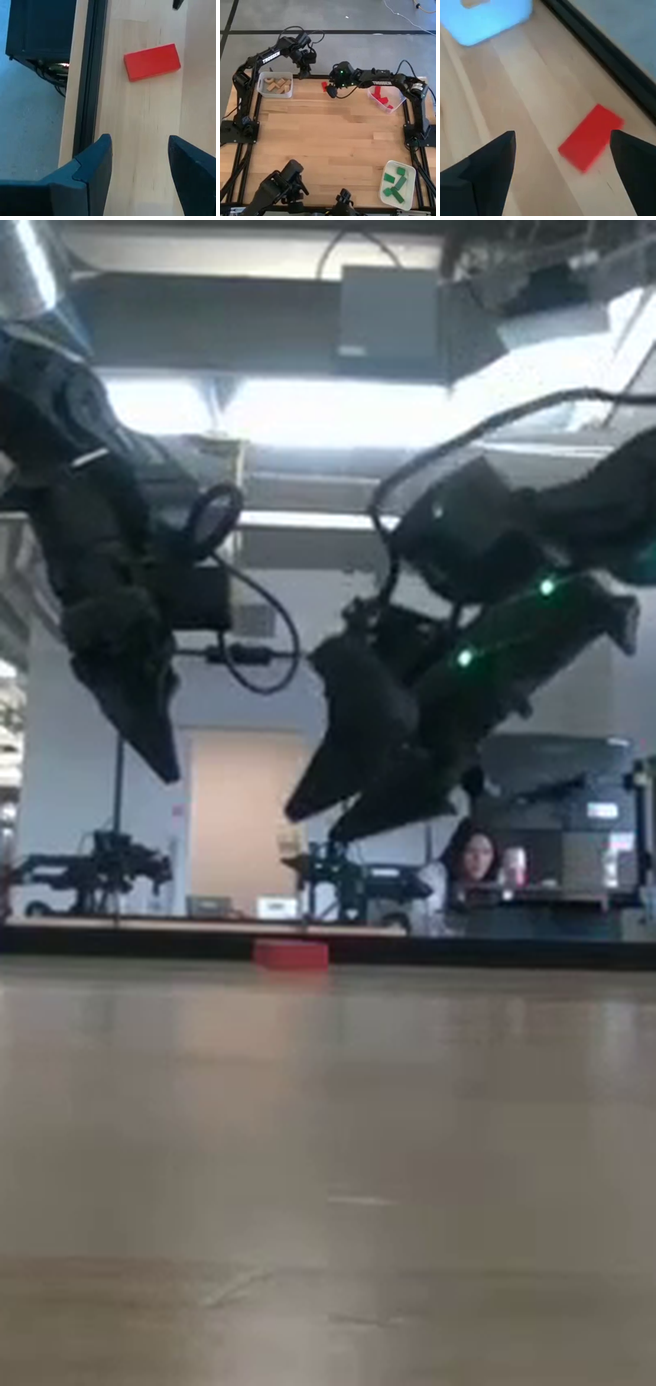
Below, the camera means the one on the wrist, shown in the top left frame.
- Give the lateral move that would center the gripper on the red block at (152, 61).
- 22 mm right.
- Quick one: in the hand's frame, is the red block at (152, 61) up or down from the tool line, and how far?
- 32 mm up.
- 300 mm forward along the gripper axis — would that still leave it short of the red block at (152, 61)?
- Nope.
